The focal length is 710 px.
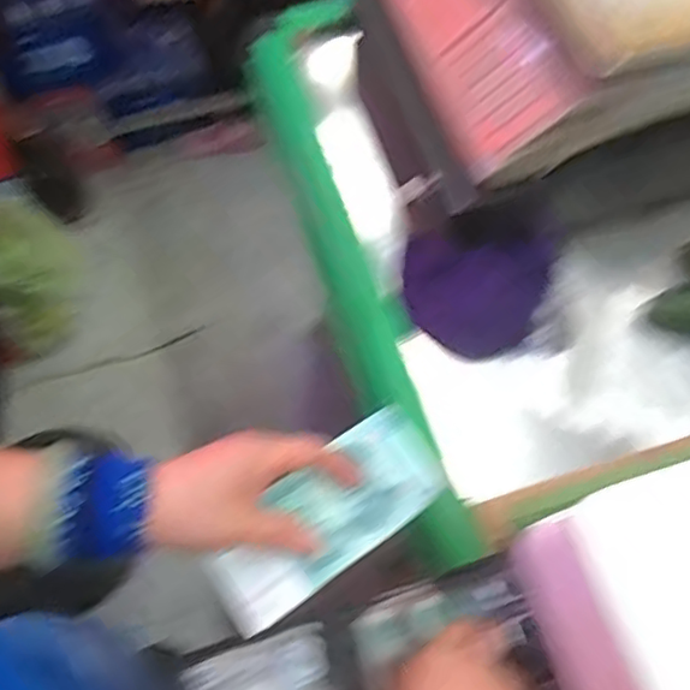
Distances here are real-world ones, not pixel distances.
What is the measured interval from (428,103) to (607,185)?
0.635ft

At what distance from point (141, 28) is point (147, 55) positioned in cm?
6.8

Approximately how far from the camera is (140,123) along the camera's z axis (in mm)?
1782

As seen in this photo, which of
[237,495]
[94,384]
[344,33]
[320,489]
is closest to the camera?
[237,495]

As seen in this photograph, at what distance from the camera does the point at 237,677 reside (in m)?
0.484

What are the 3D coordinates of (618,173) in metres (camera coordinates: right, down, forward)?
(0.266, -0.166, 0.692)

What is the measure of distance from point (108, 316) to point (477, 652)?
1.449m

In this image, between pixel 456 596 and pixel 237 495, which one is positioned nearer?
pixel 237 495

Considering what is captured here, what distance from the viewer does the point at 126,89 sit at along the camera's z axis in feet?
5.637

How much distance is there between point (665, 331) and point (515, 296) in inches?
6.26

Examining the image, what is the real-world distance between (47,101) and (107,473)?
1480 millimetres

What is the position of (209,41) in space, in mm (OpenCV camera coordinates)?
(-337, -757, 1778)

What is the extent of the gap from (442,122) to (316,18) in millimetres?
310

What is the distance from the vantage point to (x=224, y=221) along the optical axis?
1.786 metres

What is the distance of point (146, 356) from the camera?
63.57 inches

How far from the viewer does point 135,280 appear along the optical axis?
1.736m

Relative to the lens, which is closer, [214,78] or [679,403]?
[679,403]

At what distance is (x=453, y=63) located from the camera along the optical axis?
2.182 feet

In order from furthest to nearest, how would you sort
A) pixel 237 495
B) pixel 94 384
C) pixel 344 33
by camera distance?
pixel 94 384 > pixel 344 33 > pixel 237 495

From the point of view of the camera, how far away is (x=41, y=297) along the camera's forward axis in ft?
4.807

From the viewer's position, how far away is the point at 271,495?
44.9cm

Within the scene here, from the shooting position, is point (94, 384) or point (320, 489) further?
point (94, 384)

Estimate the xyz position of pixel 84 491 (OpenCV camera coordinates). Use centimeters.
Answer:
(-13.9, 7.8, 38.1)
